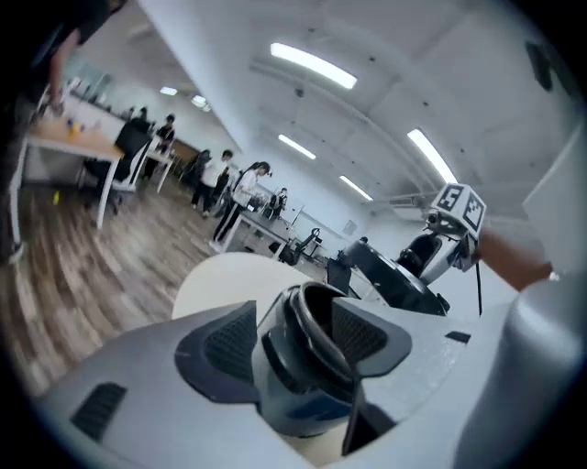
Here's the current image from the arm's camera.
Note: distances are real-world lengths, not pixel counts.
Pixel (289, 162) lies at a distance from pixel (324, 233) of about 3.1 m.
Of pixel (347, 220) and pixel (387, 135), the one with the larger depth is pixel (347, 220).
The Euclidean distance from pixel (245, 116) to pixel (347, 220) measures 5.2 m.
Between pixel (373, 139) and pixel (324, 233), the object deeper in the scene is pixel (324, 233).
